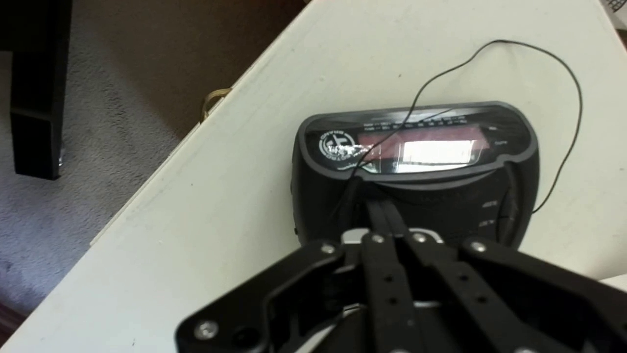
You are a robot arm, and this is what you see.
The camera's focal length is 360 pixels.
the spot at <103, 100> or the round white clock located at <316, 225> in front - round white clock not found
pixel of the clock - <455, 201>
